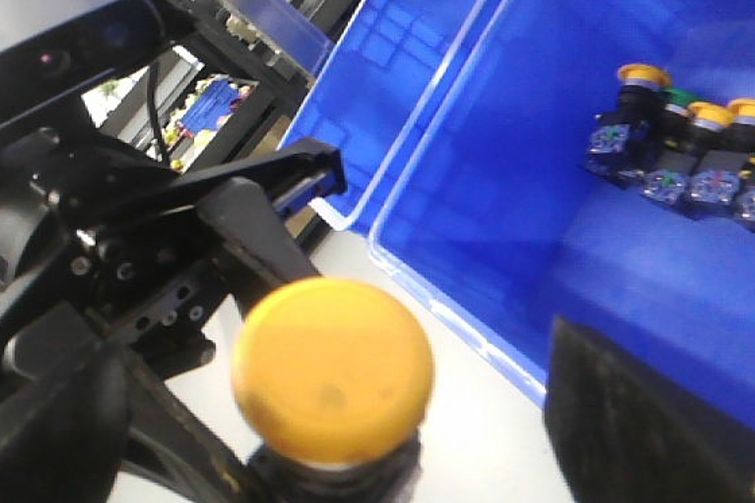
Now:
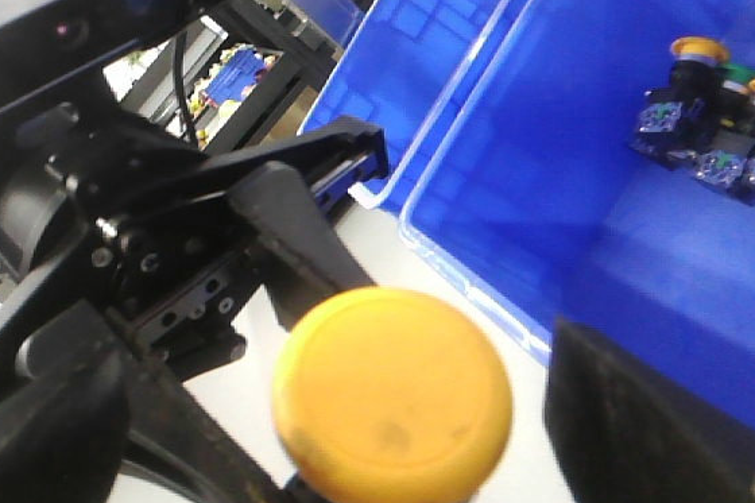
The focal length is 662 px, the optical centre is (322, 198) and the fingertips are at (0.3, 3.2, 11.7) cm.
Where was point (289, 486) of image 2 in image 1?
[250, 461]
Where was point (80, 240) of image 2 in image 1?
[60, 250]
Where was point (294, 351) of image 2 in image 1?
[249, 331]
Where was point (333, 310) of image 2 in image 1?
[283, 296]
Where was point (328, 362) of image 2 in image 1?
[277, 337]
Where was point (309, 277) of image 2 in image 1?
[270, 278]
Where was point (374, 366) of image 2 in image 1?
[314, 339]
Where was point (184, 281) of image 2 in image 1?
[156, 288]
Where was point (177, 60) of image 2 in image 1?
[150, 92]
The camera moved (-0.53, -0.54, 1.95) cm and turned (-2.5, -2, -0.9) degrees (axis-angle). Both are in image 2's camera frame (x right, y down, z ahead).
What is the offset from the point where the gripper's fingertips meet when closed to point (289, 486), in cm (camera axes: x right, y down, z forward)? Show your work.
In image 1: (250, 461)
Lens distortion: small
With the camera's turn undone = (250, 461) rotated by (2.5, 2, 0.9) degrees = (270, 426)
Shift in y = 426 - 486 = -60 px
Pixels from centre = 426 - 198 = 228 px
Depth = (focal length * move down - pixels from centre * move ahead) / shift = (662 * (-0.54) - 228 * 1.95) / (-60) = (-357.48 - 444.6) / (-60) = -802.08 / (-60) = 13.4 cm
Right of the camera = (x - centre x) * depth / focal length = (289 - 322) * 13.4 / 662 = -0.7 cm
Down from the camera = (y - centre y) * depth / focal length = (486 - 198) * 13.4 / 662 = 5.8 cm
From the fingertips = (right, down, depth) - fingertips = (-0.7, 5.8, 13.4) - (0.3, 3.2, 11.7) = (-1.0, 2.6, 1.7) cm
Between the fingers? no
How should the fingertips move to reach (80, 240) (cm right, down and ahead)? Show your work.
In image 1: (60, 250)
Lens distortion: small
With the camera's turn undone = (60, 250) rotated by (2.5, 2, 0.9) degrees = (86, 217)
Shift in y = 217 - 240 = -23 px
Pixels from centre = 217 - 198 = 19 px
Depth = (focal length * move down - pixels from centre * move ahead) / shift = (662 * (-0.54) - 19 * 1.95) / (-23) = (-357.48 - 37.05) / (-23) = -394.53 / (-23) = 17.2 cm
Right of the camera = (x - centre x) * depth / focal length = (80 - 322) * 17.2 / 662 = -6.3 cm
Down from the camera = (y - centre y) * depth / focal length = (240 - 198) * 17.2 / 662 = 1.1 cm
From the fingertips = (right, down, depth) - fingertips = (-6.3, 1.1, 17.2) - (0.3, 3.2, 11.7) = (-6.6, -2.1, 5.5) cm
Between the fingers? no
